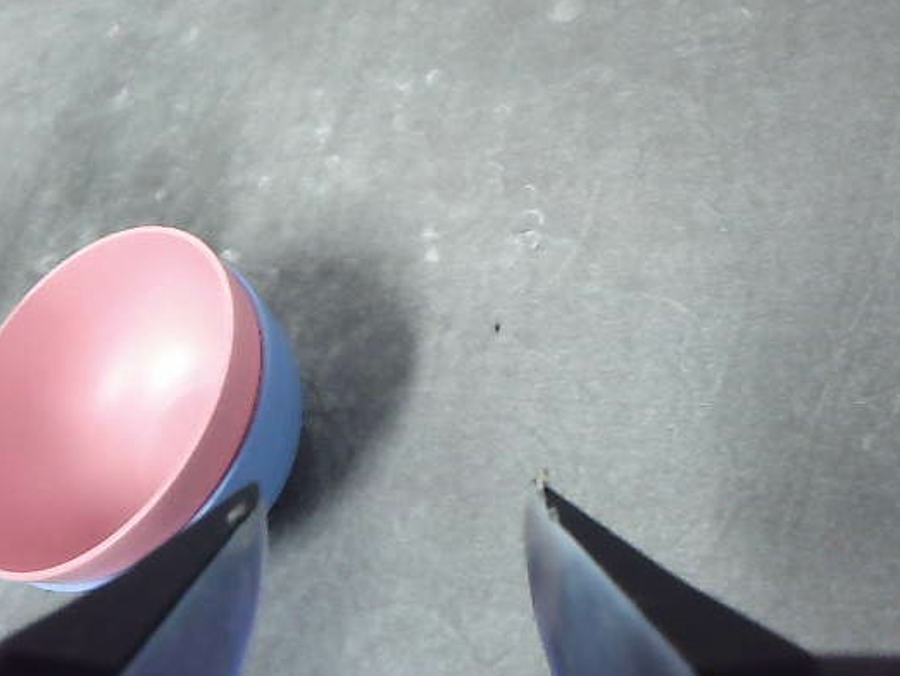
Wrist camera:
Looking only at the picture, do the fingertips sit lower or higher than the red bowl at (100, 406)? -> lower
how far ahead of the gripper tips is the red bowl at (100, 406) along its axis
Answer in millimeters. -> around 222 mm
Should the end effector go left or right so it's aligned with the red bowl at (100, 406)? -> left
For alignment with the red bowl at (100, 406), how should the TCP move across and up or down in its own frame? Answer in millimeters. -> left 140 mm, then down 85 mm
